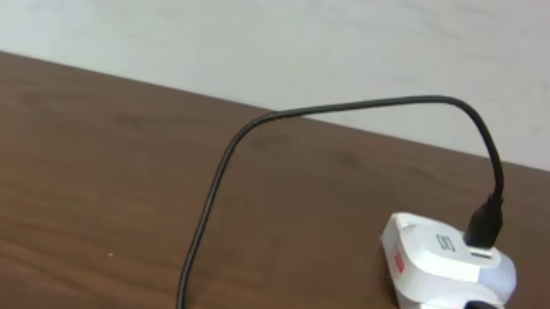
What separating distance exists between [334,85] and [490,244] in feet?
0.983

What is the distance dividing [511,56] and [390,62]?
0.119 m

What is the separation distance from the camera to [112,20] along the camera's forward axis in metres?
0.582

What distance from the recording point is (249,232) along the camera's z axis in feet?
1.329

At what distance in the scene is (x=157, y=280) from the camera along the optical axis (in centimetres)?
33.6

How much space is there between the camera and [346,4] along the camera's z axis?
577 millimetres

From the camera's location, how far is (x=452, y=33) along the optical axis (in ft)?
1.942

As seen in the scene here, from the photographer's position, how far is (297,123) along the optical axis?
60.3 cm

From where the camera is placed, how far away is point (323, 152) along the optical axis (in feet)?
1.819

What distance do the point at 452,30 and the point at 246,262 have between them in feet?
1.171

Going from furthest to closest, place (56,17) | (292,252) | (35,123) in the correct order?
(56,17) → (35,123) → (292,252)

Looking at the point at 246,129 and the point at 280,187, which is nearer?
the point at 280,187

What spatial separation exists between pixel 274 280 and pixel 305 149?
0.207 metres

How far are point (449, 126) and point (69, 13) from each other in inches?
17.63

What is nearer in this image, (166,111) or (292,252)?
(292,252)

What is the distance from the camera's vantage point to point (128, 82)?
601 millimetres

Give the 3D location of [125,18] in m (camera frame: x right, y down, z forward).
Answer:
(-0.169, -0.153, 0.581)

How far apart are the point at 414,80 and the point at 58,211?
16.20 inches

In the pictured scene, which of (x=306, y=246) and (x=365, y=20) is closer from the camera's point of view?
(x=306, y=246)

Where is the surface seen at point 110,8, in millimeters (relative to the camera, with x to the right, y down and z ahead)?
(-184, -164, 576)

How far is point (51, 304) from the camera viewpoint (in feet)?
0.962

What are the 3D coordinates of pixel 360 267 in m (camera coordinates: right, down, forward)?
(0.060, 0.082, 0.403)

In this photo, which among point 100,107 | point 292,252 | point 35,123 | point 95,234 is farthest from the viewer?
point 100,107
